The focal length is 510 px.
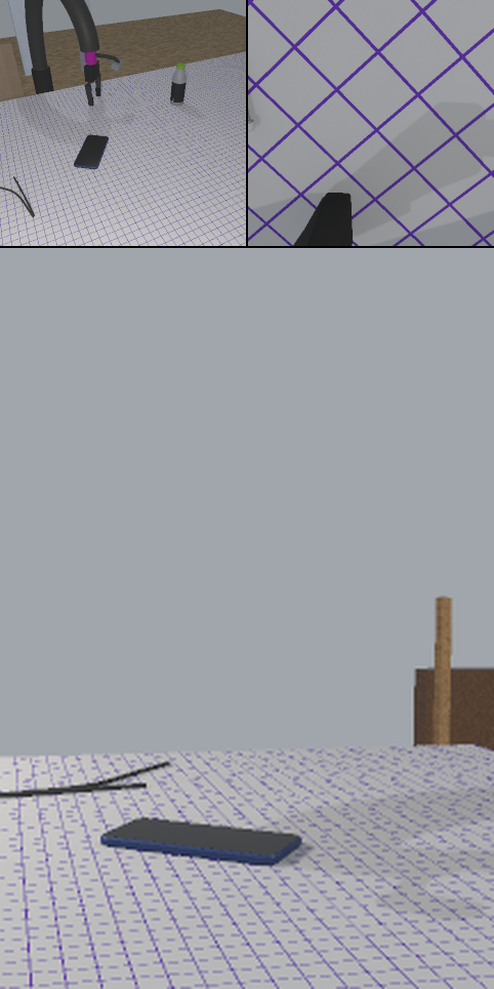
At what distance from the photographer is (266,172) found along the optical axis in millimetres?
175

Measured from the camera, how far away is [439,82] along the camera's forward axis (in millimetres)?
156

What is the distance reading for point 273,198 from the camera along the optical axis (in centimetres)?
17.9

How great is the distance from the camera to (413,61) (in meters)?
0.15

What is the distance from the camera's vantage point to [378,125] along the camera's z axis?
0.16 meters
